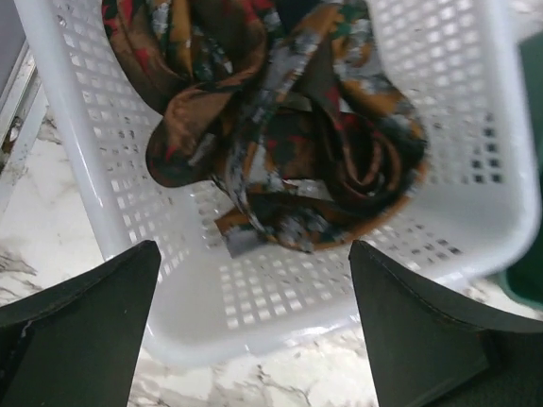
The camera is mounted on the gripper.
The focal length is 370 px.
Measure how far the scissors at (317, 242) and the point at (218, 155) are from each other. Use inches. Can't see any scissors.
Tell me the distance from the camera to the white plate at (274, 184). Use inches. No white plate in this image.
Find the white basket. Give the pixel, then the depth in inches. (476, 161), 10.4 in
